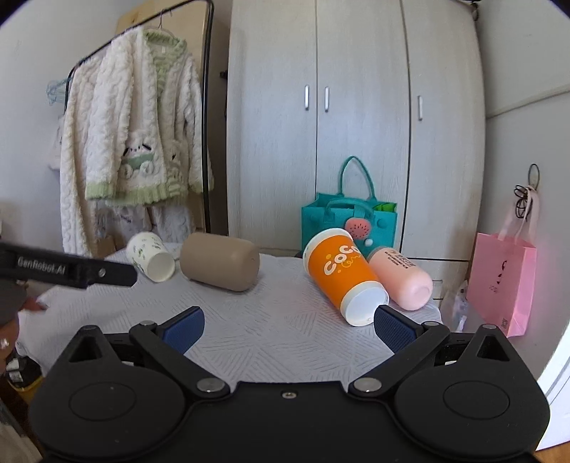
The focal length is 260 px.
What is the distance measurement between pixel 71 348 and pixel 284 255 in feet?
3.283

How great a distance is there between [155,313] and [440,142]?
1.029 metres

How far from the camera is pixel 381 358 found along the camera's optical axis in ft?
0.807

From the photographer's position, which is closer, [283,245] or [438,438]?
[438,438]

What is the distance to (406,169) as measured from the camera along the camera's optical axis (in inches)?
34.63

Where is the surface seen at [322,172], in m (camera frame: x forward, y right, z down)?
(0.934, 0.128, -0.275)

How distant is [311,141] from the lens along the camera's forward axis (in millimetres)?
905

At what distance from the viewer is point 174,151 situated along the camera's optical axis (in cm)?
82.6

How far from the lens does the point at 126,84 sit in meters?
0.561

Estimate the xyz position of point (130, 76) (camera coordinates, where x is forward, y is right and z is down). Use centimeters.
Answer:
(56.5, -46.7, -51.2)

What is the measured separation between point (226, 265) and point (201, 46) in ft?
3.770

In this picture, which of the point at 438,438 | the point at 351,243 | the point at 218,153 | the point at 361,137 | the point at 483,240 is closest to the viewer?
the point at 438,438

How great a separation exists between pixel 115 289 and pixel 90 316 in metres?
0.080

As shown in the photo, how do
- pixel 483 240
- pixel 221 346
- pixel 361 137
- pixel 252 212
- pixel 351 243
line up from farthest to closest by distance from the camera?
pixel 252 212 > pixel 361 137 > pixel 483 240 > pixel 351 243 > pixel 221 346

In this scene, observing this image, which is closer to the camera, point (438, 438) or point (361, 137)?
point (438, 438)

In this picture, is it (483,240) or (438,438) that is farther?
(483,240)

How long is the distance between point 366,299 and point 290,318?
94 millimetres

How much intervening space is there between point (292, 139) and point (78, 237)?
0.880 meters

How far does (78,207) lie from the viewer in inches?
29.22

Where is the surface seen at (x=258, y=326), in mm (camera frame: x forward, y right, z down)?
(299, -34, 91)

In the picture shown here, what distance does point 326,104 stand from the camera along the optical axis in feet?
2.788

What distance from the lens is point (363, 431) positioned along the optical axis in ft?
0.138

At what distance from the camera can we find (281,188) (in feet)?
3.207
